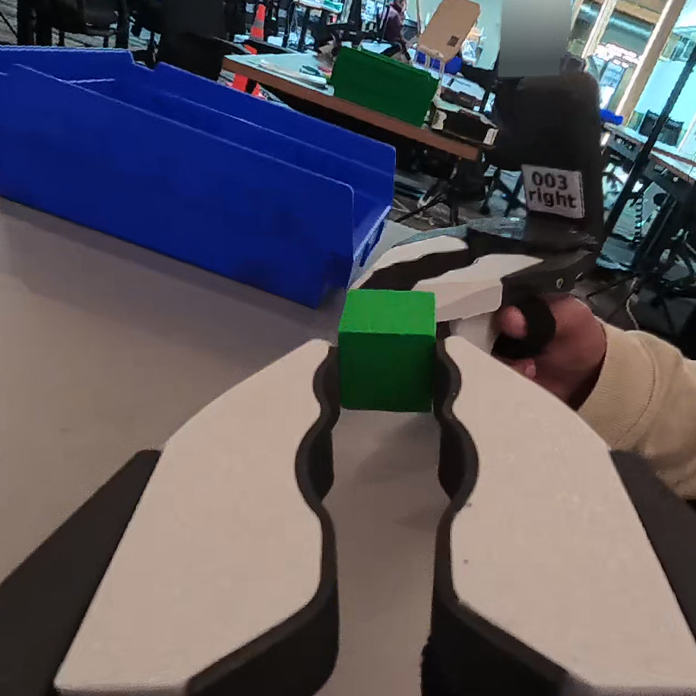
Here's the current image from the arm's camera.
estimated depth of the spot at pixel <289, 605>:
6.9 centimetres.
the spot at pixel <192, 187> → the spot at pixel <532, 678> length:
44.2 centimetres.
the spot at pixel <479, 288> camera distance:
28.6 centimetres.
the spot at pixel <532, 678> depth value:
6.1 centimetres.
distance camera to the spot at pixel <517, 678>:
6.3 centimetres.
